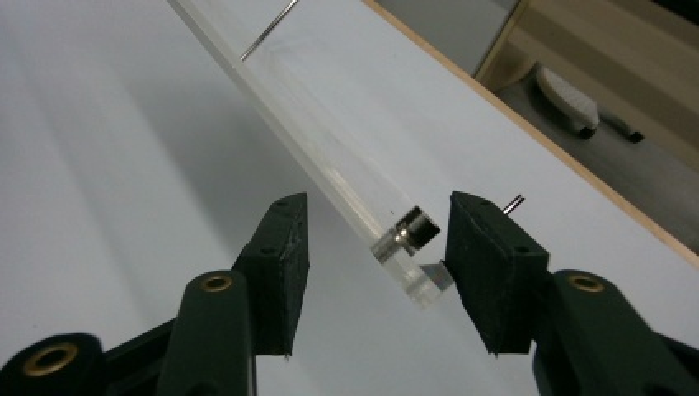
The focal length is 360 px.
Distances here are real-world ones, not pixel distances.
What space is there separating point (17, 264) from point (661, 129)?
1.504 m

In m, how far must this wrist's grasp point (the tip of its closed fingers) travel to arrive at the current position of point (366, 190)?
0.192

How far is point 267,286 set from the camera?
0.073m

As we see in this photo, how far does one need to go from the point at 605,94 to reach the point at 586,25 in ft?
0.776

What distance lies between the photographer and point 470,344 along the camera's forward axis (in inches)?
9.68

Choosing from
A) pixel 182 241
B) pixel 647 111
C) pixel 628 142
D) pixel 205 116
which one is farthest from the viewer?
pixel 628 142

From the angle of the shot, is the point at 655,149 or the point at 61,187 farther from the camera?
the point at 655,149

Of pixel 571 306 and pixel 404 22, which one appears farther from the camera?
pixel 404 22

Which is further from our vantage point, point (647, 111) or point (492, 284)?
point (647, 111)

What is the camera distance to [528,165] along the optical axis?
1.280 feet

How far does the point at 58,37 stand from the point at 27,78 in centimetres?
6.3

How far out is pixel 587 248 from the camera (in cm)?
33.5

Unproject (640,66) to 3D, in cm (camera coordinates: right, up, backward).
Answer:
(89.8, 40.3, -109.6)

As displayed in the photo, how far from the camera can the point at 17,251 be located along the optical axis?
0.694 ft

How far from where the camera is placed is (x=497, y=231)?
80 millimetres

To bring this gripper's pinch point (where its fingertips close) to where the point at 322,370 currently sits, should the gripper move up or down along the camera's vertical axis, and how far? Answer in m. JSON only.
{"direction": "down", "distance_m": 0.096}

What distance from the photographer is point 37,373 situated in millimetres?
50

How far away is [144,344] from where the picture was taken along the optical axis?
0.061 meters

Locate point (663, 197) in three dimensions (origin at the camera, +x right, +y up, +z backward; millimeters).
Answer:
(1338, 2, -1512)

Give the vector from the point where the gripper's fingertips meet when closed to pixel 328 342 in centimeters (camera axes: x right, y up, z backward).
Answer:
(-2.1, -8.4, -11.1)

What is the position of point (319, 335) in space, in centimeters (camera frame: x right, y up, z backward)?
(-1.9, -8.7, -22.5)

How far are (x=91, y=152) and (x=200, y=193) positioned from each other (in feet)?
0.285

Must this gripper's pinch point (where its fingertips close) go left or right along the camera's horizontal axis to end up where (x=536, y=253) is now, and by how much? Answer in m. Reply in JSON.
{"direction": "right", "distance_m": 0.029}

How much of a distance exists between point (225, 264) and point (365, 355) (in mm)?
108

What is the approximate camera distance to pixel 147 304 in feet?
0.694

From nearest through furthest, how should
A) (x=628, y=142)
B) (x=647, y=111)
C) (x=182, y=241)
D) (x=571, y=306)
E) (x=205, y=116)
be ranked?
(x=571, y=306) < (x=182, y=241) < (x=205, y=116) < (x=647, y=111) < (x=628, y=142)

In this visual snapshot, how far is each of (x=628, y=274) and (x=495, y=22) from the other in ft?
4.202
